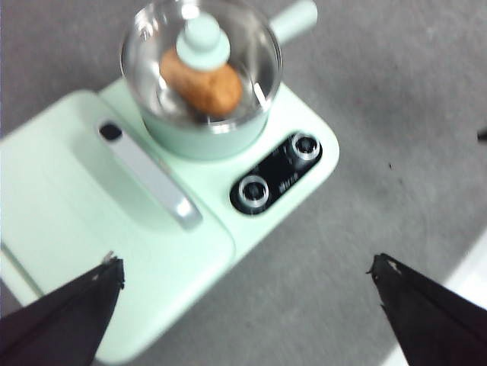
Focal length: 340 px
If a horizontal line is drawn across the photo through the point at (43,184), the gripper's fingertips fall below it.
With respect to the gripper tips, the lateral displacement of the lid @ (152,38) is 3.8 inches to the left.
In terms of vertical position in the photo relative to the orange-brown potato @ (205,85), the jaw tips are further down.
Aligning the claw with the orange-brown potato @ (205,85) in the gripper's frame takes 1.7 inches to the left and 1.7 inches up.
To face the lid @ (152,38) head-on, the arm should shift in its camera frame up.
